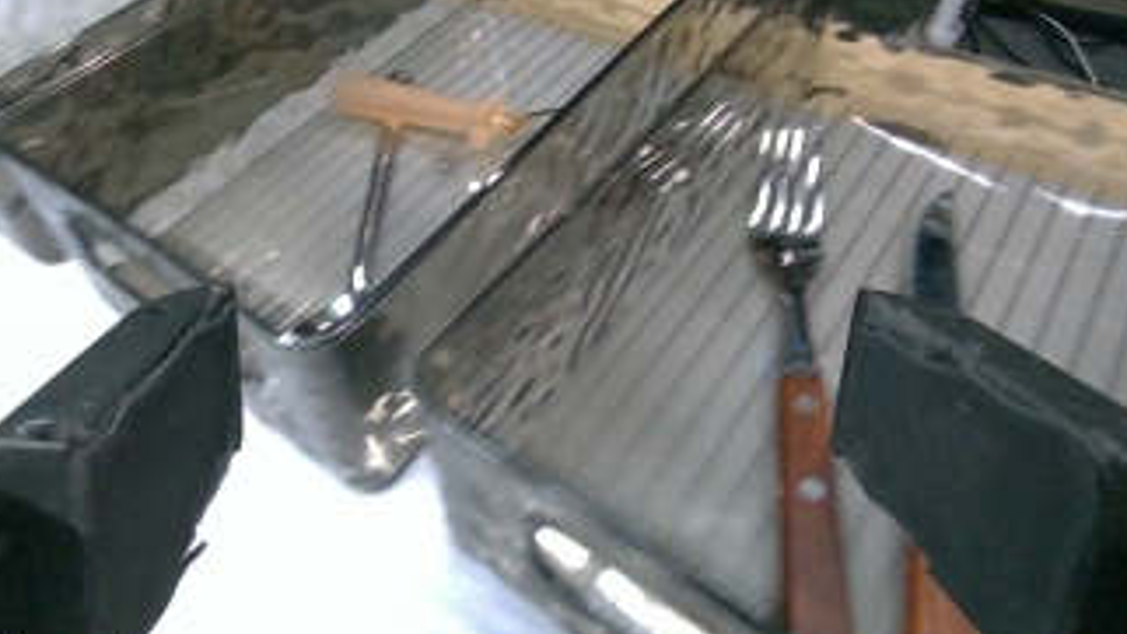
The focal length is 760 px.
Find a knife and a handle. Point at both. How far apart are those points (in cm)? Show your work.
Knife: at (939, 628), depth ≈ 17.8 cm
Handle: at (813, 586), depth ≈ 18.7 cm
Gap across the image ≈ 2.6 cm
Depth gap = 18.7 − 17.8 = 0.9 cm
Straight-line distance = √(gap across the image² + depth gap²) = √(2.6² + 0.9²) = 2.8 cm
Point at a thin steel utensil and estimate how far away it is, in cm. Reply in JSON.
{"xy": [785, 225], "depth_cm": 27.7}
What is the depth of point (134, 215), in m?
0.299
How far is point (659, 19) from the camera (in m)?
0.241
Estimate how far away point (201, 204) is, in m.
0.317
